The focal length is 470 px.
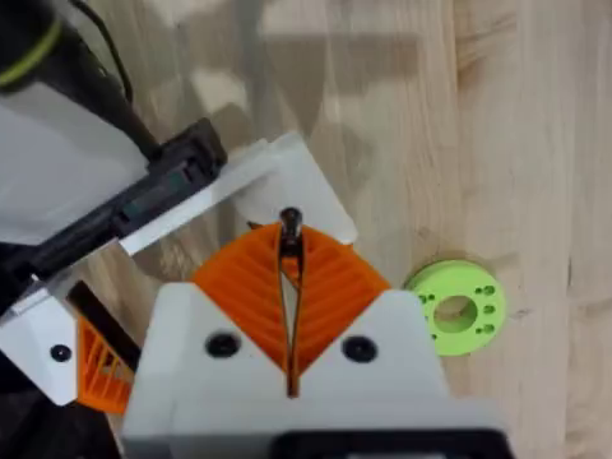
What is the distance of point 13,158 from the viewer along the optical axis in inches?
4.79

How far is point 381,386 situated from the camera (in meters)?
0.122

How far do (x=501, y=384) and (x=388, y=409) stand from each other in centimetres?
40.5

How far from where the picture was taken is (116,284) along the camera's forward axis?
1.302 ft

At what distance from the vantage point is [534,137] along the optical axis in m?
0.374

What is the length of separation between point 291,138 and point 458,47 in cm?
21.5

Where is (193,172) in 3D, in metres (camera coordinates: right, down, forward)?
(-0.043, -0.021, 0.174)

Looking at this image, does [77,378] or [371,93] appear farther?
[371,93]

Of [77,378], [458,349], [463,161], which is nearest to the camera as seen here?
[77,378]

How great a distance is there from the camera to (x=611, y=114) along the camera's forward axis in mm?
372

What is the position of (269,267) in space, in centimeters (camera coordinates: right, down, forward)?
(-1.3, 1.4, 17.0)

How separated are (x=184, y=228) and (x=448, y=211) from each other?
0.716 feet

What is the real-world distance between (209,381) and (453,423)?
2.39 inches

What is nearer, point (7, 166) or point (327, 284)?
point (7, 166)

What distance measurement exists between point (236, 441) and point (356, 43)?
0.303m

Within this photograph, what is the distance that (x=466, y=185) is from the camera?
0.385 meters

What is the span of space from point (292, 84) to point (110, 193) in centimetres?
21.2

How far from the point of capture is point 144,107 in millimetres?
345

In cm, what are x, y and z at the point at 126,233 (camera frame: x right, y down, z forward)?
(-7.0, 0.2, 17.7)

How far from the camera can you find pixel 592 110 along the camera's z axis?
1.213 ft

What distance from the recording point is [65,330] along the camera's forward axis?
0.685 feet

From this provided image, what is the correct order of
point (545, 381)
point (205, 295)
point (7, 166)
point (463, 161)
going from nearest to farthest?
point (7, 166), point (205, 295), point (463, 161), point (545, 381)

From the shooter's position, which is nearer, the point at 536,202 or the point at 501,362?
the point at 536,202
